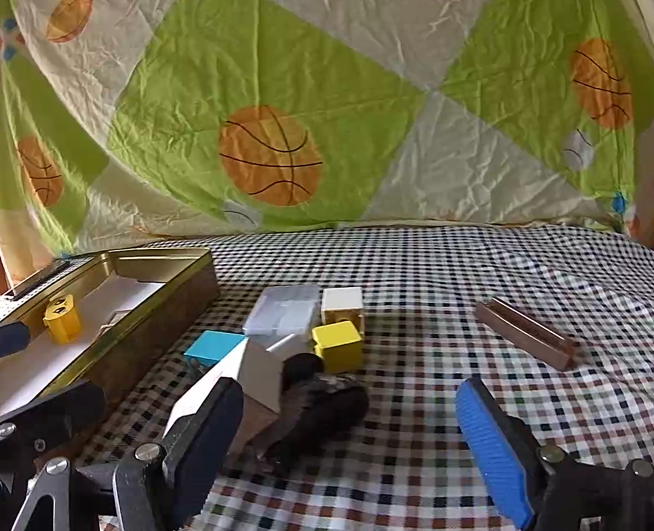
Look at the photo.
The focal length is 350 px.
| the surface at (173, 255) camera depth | 0.385 m. |
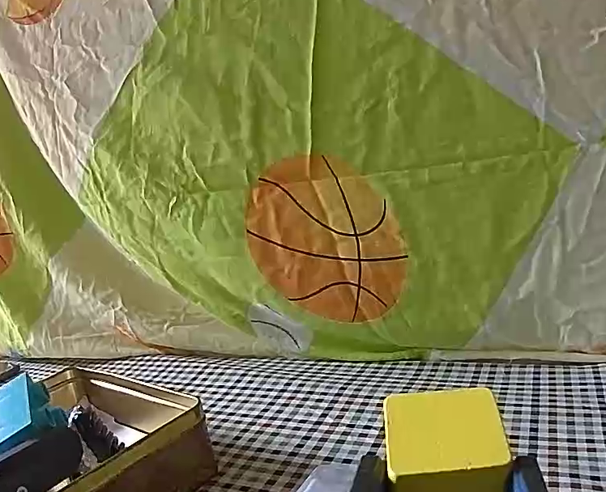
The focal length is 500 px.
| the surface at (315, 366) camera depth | 0.495 m. |
